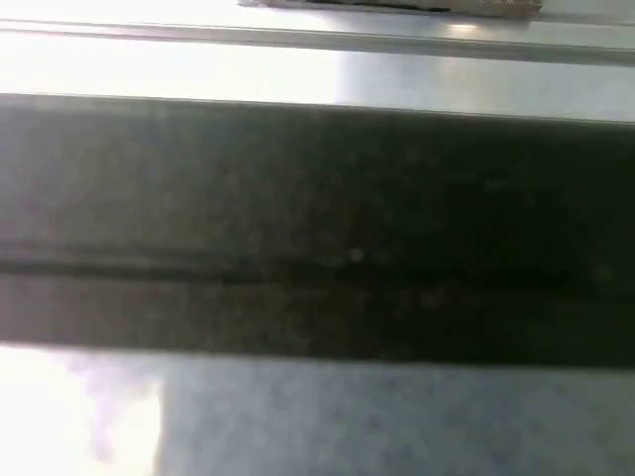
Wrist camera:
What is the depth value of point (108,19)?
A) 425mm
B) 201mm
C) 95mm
B
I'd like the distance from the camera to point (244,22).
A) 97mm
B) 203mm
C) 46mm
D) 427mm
B
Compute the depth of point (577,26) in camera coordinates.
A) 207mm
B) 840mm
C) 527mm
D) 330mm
A
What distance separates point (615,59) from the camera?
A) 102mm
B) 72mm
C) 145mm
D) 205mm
D
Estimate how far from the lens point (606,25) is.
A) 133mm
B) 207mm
B
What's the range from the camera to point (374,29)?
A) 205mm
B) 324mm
A
